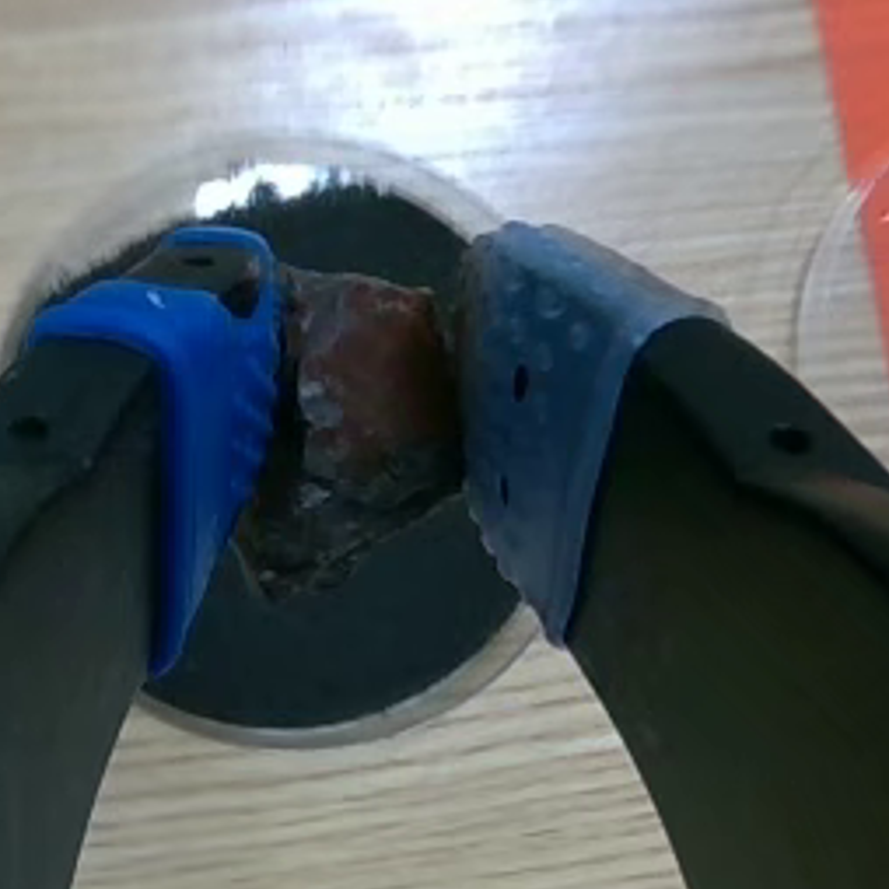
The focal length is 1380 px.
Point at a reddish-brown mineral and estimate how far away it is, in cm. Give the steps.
Pixel: (365, 432)
Edge pixels: (338, 573), (389, 280)
Apparent span = √((389 - 338)² + (573 - 280)²) = 297 px
Real span ≈ 3.3 cm
Distance from the camera = focal length × real span / apparent span = 1380 × 3.3 / 297 = 15.3 cm
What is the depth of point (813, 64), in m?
0.240
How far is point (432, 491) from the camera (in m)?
0.151
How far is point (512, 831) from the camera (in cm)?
20.7
